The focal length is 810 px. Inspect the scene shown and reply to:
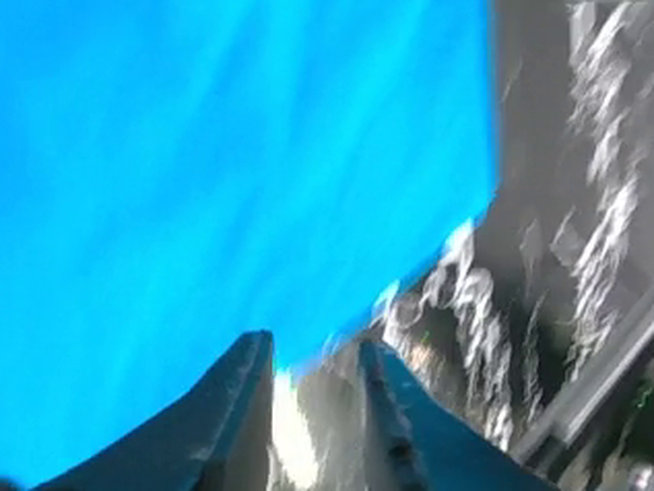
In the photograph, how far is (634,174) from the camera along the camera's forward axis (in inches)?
18.27

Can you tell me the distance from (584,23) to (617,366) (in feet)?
0.859

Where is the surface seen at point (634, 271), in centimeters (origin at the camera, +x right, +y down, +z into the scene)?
(19.6, 1.7, 51.2)

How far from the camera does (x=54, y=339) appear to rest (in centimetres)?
20.6

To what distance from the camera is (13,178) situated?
187 millimetres

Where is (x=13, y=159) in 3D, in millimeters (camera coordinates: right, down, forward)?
(-72, -20, 185)

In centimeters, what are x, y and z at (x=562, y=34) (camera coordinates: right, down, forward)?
(10.5, -9.5, 36.0)

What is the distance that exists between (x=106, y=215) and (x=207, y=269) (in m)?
0.040

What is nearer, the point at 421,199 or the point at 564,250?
the point at 421,199

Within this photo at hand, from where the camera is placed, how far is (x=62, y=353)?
0.210 m

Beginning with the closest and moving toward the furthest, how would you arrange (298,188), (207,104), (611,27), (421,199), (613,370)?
1. (207,104)
2. (298,188)
3. (421,199)
4. (611,27)
5. (613,370)

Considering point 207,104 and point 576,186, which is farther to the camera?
point 576,186

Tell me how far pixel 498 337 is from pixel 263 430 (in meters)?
0.301

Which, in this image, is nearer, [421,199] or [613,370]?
[421,199]

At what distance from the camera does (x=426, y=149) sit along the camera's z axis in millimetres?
292

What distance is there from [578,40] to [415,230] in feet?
0.452

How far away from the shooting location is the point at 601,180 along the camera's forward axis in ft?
1.427

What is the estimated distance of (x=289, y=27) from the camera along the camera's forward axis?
23.2 centimetres

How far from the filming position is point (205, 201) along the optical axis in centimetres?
22.9

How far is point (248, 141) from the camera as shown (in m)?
0.234

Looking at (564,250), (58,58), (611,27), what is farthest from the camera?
(564,250)

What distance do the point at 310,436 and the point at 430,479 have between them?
9.45 inches

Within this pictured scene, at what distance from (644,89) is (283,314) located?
0.278 metres
